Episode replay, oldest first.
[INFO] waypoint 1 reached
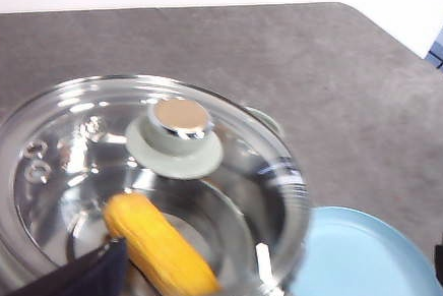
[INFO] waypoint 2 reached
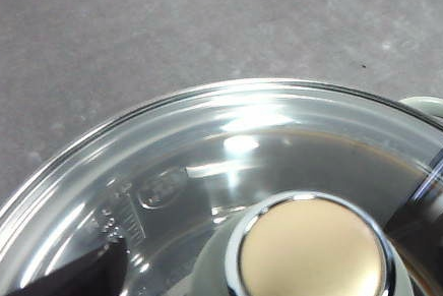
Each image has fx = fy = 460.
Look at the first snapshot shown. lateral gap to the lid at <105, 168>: left 16 centimetres
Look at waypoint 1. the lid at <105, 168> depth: 42 centimetres
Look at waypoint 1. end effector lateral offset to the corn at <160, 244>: left 9 centimetres
